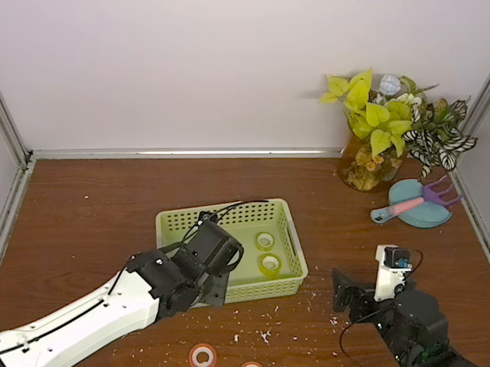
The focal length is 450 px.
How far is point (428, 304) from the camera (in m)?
0.638
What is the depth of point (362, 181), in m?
1.145
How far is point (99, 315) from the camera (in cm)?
50.3
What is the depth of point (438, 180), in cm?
116.7
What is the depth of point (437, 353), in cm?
64.6
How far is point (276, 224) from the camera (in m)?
1.058
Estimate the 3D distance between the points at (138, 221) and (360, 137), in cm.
56.1
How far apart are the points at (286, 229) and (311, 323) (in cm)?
20.5
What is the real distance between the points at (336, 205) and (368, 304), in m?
0.411
